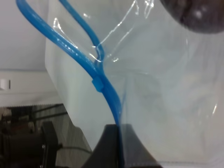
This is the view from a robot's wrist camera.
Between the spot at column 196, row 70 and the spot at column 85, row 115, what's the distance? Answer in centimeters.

My estimate is 28.3cm.

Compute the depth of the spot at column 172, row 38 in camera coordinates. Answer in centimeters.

Approximately 25.4cm.

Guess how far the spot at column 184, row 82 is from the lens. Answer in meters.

Its depth is about 0.238m.

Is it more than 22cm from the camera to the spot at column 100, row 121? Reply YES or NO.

YES.

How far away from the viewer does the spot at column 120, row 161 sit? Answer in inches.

Close to 4.0in.

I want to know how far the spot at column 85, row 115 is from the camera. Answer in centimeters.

Somewhere near 45.4cm.

